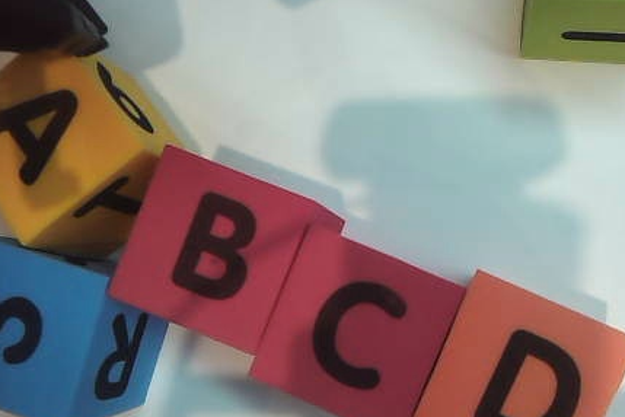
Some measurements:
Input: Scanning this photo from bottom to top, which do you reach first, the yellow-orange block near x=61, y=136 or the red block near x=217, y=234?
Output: The red block
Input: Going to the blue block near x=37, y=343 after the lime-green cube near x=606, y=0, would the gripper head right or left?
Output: Left
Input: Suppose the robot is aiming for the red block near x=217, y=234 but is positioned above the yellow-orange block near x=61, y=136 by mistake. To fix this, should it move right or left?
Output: Right
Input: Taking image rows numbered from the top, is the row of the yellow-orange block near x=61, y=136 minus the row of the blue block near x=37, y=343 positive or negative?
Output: Negative
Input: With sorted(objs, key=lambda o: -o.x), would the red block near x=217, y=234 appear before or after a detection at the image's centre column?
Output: After
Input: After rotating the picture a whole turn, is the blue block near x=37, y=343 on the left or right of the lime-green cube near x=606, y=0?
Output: Left
